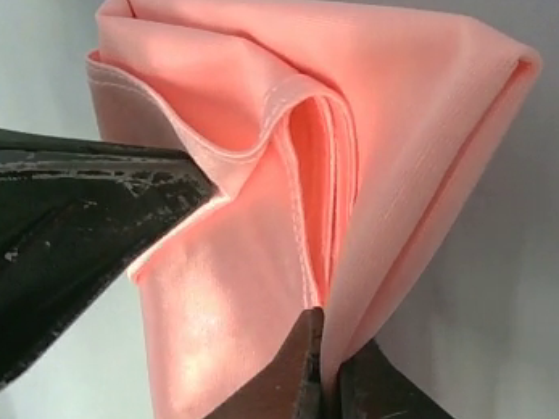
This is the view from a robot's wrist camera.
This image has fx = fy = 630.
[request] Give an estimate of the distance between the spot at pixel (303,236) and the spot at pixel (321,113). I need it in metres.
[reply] roughly 0.035 m
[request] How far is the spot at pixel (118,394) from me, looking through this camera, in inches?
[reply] Roughly 12.0 in from the viewpoint.
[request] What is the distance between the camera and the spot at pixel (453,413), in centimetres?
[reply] Estimated at 15.9 cm.
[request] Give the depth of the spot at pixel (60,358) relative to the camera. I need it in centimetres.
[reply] Its depth is about 34.7 cm.
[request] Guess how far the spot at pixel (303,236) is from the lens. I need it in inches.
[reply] 6.4 in.
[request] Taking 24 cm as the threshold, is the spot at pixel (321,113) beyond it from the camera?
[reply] no
